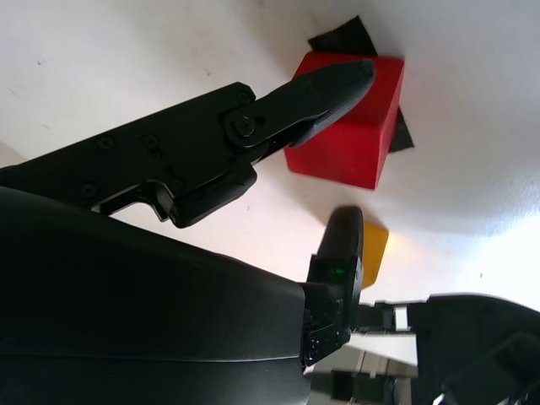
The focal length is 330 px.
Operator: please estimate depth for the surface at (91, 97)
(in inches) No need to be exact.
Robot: 12 inches
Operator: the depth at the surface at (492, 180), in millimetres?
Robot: 196 millimetres
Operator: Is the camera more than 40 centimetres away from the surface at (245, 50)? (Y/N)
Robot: N
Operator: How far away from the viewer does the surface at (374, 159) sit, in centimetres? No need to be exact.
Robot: 15 centimetres
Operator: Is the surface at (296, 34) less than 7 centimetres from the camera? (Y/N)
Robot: N
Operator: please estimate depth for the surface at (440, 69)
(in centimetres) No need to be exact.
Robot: 15 centimetres
